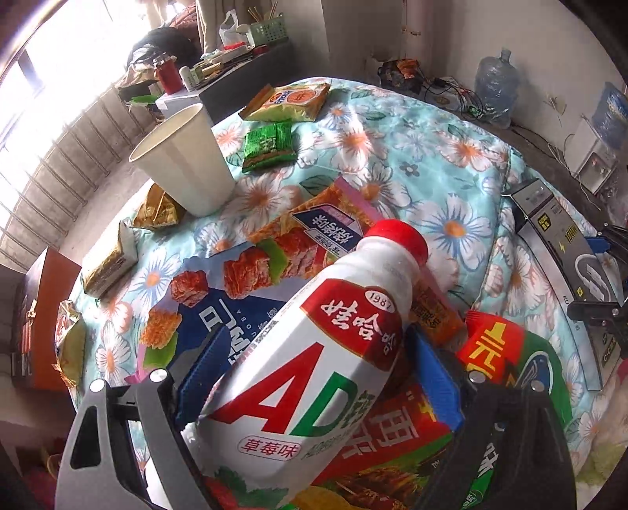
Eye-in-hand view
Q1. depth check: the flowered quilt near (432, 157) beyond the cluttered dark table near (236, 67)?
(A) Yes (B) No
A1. B

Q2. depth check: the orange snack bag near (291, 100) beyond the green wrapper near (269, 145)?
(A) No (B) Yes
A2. B

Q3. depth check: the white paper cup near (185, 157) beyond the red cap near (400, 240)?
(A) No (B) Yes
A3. B

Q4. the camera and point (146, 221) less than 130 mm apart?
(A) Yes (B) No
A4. B

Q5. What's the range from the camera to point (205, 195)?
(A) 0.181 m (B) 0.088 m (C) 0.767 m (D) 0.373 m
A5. A

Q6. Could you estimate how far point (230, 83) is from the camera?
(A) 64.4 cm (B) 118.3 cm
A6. A

